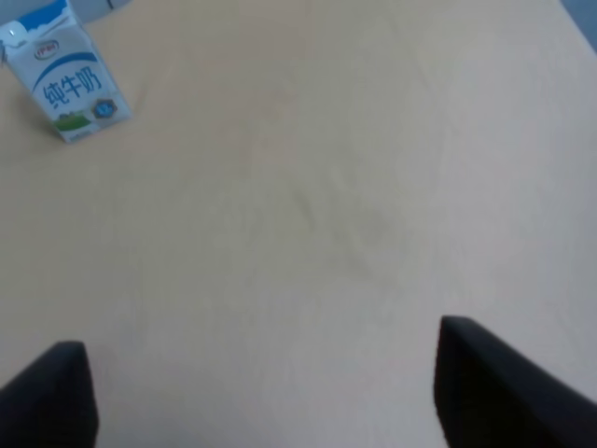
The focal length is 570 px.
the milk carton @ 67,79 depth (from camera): 46.5 centimetres
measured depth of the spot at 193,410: 38.0 centimetres
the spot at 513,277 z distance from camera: 39.6 centimetres
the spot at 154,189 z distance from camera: 47.4 centimetres
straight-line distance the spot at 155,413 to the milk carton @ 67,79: 27.2 centimetres
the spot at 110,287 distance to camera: 43.4 centimetres
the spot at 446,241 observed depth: 41.6 centimetres
